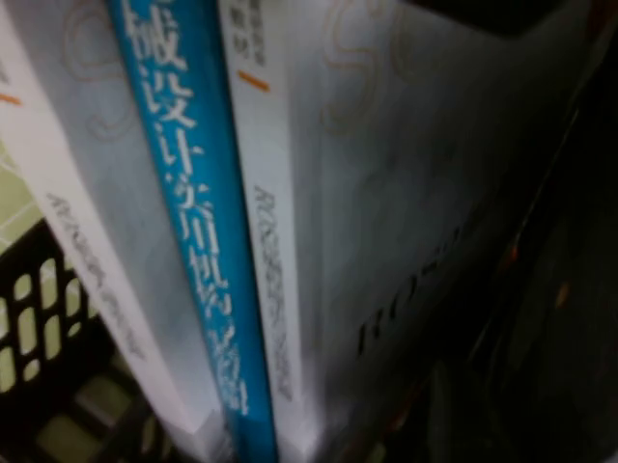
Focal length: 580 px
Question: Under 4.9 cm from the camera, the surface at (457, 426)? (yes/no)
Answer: no

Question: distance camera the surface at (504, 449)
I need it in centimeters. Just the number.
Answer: 8.0

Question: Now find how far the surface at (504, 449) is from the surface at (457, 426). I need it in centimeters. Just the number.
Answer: 0.7

